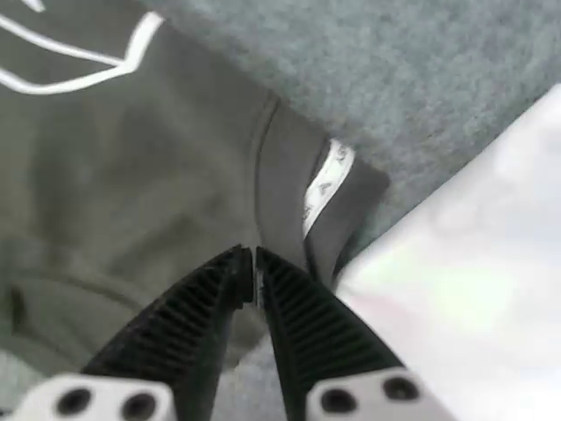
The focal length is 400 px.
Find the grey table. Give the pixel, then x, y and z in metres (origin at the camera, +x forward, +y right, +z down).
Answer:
(421, 78), at (0.153, 0.053, -0.050)

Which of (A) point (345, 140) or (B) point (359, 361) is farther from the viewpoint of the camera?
(A) point (345, 140)

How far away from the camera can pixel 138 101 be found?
156 millimetres

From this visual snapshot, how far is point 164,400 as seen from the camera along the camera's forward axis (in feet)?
0.236

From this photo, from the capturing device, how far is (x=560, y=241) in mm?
167

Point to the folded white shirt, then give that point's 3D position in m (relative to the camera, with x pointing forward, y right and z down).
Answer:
(474, 291), at (0.181, 0.086, 0.036)

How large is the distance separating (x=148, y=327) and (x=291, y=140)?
0.093 metres

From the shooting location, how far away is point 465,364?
0.655 ft

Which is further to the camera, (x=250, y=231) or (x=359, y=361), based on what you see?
(x=250, y=231)

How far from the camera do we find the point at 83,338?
0.687 feet

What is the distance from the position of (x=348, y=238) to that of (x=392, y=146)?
0.144ft

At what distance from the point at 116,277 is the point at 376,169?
0.130 metres

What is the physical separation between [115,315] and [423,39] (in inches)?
7.29

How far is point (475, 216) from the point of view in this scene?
0.550 ft

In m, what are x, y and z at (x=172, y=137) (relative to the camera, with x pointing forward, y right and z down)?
(0.161, -0.044, -0.030)

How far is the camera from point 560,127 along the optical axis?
151 mm

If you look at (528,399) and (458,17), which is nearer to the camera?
(458,17)

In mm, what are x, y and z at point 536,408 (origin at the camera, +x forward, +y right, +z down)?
(210, 133, 103)

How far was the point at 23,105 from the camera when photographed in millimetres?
158
